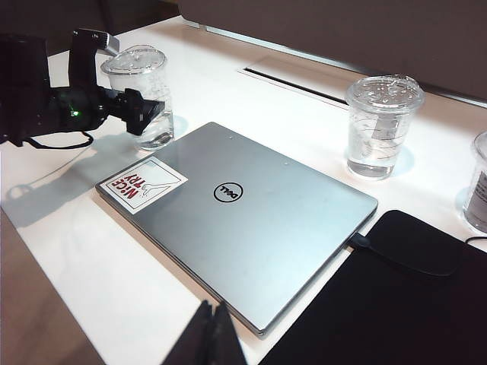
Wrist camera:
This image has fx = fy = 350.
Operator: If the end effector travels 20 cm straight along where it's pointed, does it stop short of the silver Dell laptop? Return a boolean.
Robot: true
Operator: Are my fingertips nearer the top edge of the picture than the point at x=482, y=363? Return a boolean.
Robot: True.
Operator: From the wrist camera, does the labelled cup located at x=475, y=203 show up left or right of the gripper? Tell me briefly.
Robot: Right for the labelled cup located at x=475, y=203.
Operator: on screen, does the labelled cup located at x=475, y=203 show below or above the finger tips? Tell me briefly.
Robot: In the 2D image, the labelled cup located at x=475, y=203 is above the finger tips.
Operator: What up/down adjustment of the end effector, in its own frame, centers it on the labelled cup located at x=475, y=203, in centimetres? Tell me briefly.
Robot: Go 15.2 cm down.
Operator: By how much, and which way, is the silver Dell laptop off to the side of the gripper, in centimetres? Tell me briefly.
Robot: From here, 1.0 cm to the right.
